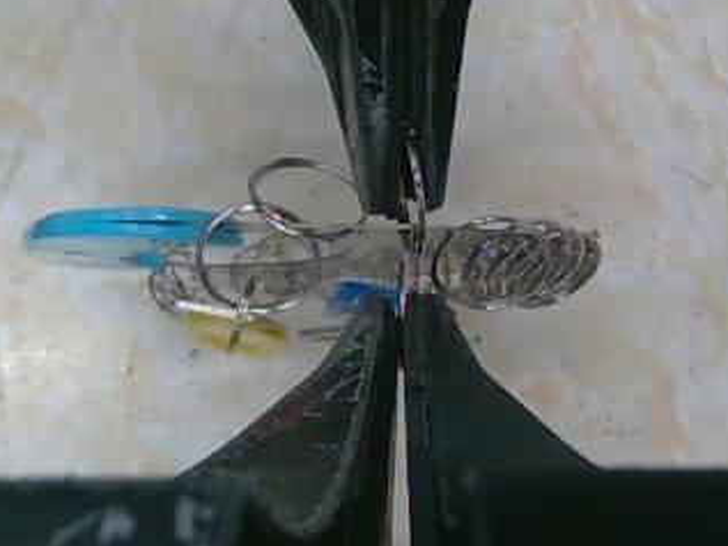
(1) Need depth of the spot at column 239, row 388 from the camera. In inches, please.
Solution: around 12.4 inches
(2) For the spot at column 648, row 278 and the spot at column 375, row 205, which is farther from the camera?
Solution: the spot at column 648, row 278
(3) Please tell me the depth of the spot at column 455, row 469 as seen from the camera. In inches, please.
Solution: around 3.1 inches
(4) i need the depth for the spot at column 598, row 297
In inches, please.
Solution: around 13.4 inches
